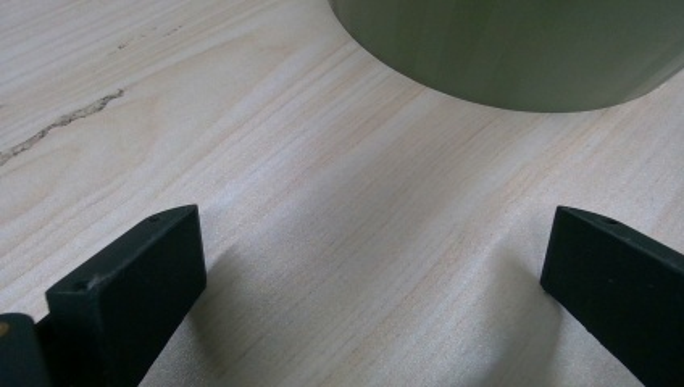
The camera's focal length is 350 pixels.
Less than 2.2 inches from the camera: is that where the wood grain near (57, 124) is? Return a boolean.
false
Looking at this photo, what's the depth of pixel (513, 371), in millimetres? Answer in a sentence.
In this image, the depth of pixel (513, 371) is roughly 87 millimetres.
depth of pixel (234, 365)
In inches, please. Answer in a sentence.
In camera coordinates, pixel (234, 365) has a depth of 3.4 inches.
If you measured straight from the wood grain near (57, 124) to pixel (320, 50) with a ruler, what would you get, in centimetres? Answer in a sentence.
The distance from the wood grain near (57, 124) to pixel (320, 50) is 9.7 centimetres.
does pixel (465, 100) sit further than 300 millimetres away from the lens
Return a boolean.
false
